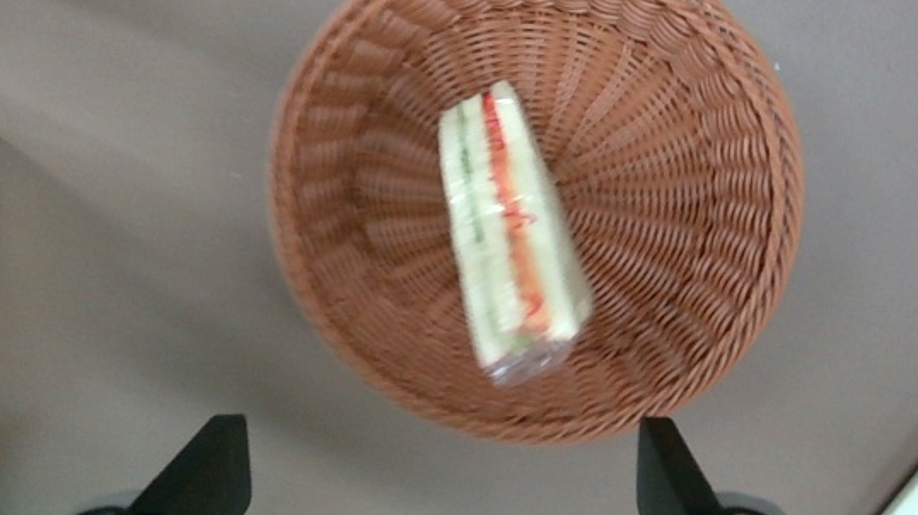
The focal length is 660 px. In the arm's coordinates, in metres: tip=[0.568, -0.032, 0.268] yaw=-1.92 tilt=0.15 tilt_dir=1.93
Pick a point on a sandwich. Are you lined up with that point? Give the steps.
Sandwich: pixel (511, 236)
Spot straight below the gripper: (510, 231)
Offset right in the image ≈ 0.000 m
Offset up in the image ≈ -0.003 m
Image right, in the arm's axes = (cos(yaw), sin(yaw)) = (cos(-1.92), sin(-1.92)) = (-0.342, -0.940)
Image up, in the arm's axes = (-sin(yaw), cos(yaw)) = (0.940, -0.342)
Move = offset right × image right + offset up × image up = 0.000 × (-0.342, -0.940) + (-0.003) × (0.940, -0.342) = (-0.003, 0.001) m
Target = tip + move = (0.568, -0.032) + (-0.003, 0.001) = (0.565, -0.031) m
Length of the move = √((-0.003)² + 0.001²) = 0.003 m
Lined up (within 0.02 m)? 0.003 < 0.02, so yes
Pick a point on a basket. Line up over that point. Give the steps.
Basket: pixel (681, 137)
Spot straight below the gripper: (510, 231)
Offset right in the image ≈ 0.092 m
Offset up in the image ≈ 0.034 m
Image right, in the arm's axes = (cos(yaw), sin(yaw)) = (cos(-1.92), sin(-1.92)) = (-0.342, -0.940)
Image up, in the arm's axes = (-sin(yaw), cos(yaw)) = (0.940, -0.342)
Move = offset right × image right + offset up × image up = 0.092 × (-0.342, -0.940) + 0.034 × (0.940, -0.342) = (0.000, -0.098) m
Target = tip + move = (0.568, -0.032) + (0.000, -0.098) = (0.568, -0.130) m
Length of the move = √(0.000² + (-0.098)²) = 0.098 m
Lined up before moving (within 0.02 m)? 0.098 ≥ 0.02, so no
